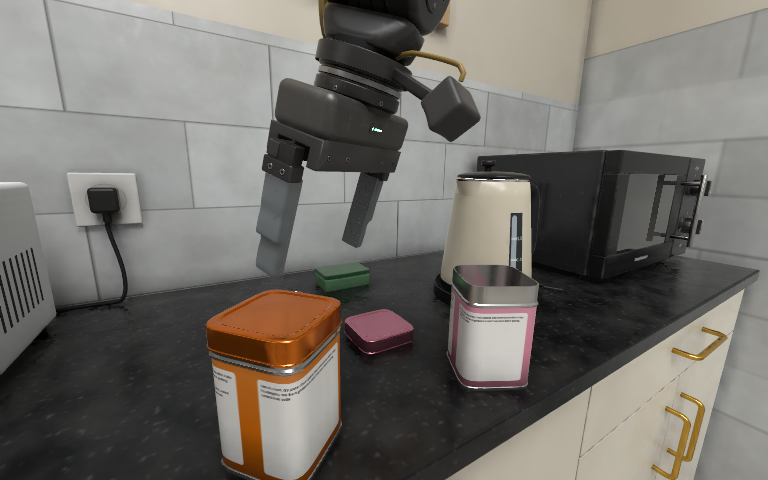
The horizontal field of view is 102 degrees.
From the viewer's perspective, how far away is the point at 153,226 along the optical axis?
54.8cm

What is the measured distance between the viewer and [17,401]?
0.978ft

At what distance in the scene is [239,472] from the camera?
22.7 centimetres

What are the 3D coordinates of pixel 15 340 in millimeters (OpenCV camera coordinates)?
(-400, 109, 340)

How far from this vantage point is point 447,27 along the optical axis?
78.4 centimetres

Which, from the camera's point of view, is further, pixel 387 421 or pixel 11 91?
pixel 11 91

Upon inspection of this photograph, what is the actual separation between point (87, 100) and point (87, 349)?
1.211 ft

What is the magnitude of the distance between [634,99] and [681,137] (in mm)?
183

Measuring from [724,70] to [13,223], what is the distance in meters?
1.46

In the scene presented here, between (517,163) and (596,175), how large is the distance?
7.28 inches

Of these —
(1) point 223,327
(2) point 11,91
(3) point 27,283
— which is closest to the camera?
(1) point 223,327

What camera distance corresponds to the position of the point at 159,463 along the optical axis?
237 mm

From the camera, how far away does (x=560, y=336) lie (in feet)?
1.43

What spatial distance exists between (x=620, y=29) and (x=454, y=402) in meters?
1.28

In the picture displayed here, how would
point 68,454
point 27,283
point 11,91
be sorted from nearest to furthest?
point 68,454 → point 27,283 → point 11,91

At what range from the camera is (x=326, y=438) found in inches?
9.66

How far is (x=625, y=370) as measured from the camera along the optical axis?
46.9 cm

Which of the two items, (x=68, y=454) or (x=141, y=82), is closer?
(x=68, y=454)

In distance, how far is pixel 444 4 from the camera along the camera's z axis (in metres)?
0.22

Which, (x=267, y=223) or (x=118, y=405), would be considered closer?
(x=267, y=223)

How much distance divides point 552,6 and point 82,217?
51.02 inches

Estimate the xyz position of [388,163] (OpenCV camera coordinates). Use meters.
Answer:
(0.004, -0.067, 0.273)

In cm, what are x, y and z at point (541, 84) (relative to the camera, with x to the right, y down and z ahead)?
(50.6, -50.0, 100.5)
